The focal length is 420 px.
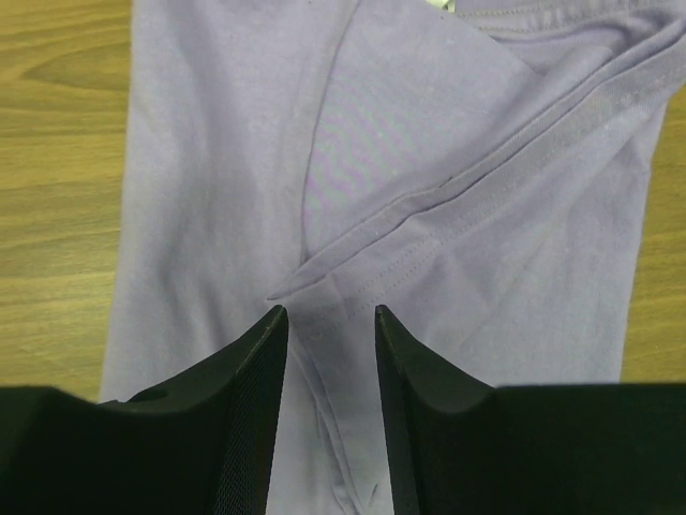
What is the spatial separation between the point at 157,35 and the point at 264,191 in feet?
0.214

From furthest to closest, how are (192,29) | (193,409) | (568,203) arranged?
(568,203)
(192,29)
(193,409)

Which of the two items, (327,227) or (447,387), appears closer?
(447,387)

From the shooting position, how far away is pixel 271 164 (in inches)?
6.52

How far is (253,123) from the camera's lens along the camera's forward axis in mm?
166

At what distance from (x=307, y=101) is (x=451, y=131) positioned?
2.36 inches

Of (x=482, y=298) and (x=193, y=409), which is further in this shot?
(x=482, y=298)

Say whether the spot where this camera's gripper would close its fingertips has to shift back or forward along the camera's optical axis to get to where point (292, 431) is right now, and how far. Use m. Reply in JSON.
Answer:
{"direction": "forward", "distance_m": 0.022}

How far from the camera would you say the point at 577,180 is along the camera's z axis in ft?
0.572

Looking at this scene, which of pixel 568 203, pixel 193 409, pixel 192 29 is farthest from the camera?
pixel 568 203

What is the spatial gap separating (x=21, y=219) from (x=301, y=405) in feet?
0.449

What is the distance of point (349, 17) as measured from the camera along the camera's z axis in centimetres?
16.6

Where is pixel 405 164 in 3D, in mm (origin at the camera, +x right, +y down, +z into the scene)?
(24, -39, 171)

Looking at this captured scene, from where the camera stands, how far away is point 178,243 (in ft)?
0.495

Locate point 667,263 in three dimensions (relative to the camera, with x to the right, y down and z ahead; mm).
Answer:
(146, 2, 188)

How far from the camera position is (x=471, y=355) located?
183 millimetres

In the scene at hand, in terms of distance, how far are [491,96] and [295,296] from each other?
11.4cm

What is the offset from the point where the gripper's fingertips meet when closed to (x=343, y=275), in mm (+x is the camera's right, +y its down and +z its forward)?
(5, -14, 19)

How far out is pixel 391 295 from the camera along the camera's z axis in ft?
0.565

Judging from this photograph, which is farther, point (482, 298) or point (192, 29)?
point (482, 298)

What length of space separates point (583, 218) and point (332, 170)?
4.42 inches

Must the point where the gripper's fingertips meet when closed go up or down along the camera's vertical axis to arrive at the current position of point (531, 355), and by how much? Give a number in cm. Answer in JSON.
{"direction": "down", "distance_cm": 2.3}

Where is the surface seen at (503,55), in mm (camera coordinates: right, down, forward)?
(64, -83, 170)

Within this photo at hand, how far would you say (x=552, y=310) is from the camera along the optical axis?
185mm

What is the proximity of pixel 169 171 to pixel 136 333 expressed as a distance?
2.28 inches

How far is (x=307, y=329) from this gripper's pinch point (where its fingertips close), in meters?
0.023

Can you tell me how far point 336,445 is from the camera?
0.170m
